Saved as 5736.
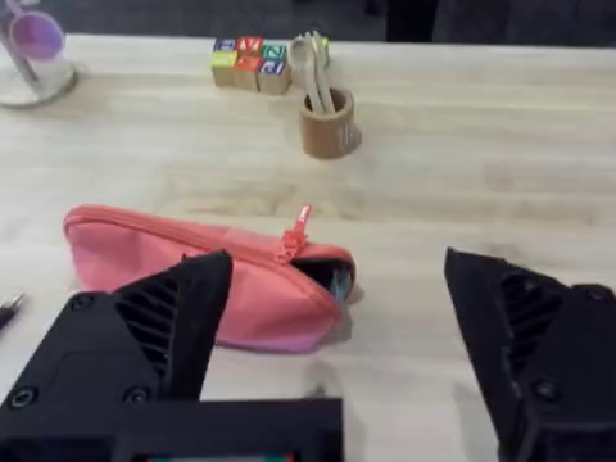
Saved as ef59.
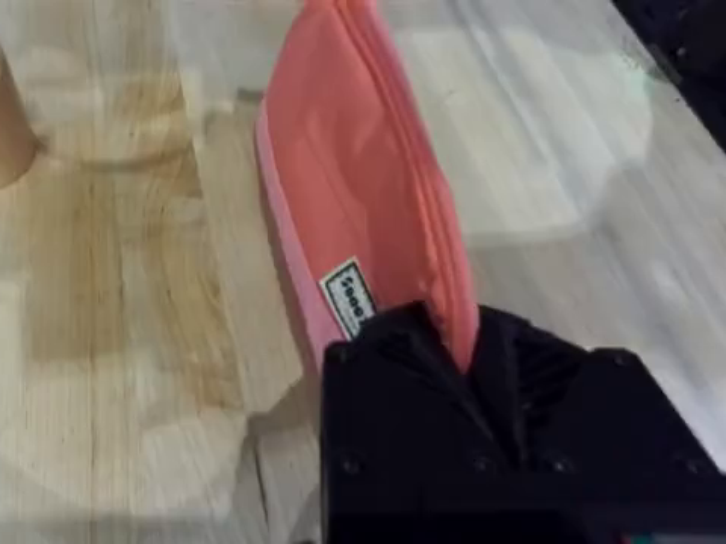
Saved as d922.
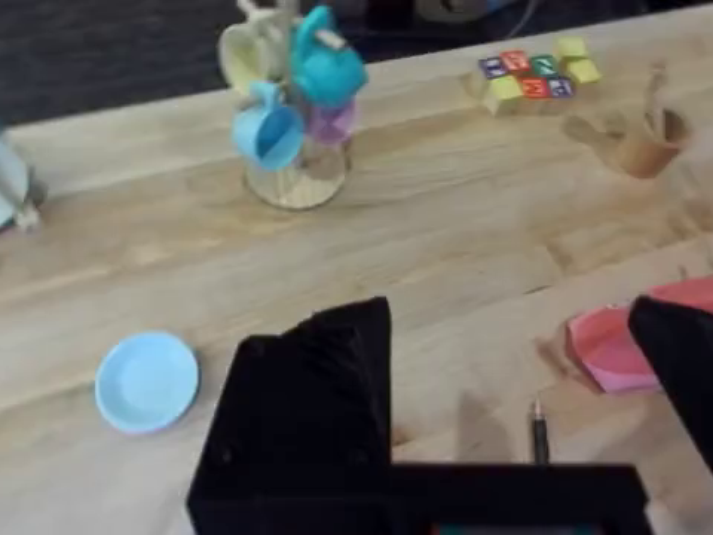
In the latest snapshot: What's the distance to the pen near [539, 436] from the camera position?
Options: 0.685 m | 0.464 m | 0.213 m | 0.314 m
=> 0.464 m
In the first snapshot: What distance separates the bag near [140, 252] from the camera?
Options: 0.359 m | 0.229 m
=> 0.359 m
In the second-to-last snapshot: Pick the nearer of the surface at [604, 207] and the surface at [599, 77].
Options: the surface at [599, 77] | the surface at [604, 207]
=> the surface at [604, 207]
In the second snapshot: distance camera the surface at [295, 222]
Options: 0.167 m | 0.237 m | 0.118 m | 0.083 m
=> 0.237 m
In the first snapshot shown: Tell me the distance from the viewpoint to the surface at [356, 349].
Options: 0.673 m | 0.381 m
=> 0.381 m
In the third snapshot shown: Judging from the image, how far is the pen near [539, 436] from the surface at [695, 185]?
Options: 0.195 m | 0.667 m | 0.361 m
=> 0.361 m
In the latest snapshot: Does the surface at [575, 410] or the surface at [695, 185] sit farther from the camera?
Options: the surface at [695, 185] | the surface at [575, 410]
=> the surface at [695, 185]
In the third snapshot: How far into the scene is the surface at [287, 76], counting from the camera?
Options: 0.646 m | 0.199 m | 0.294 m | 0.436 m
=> 0.436 m
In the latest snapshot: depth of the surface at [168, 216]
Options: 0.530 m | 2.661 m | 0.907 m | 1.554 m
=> 0.530 m
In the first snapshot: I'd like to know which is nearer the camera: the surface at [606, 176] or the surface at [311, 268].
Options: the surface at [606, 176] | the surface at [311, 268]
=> the surface at [311, 268]
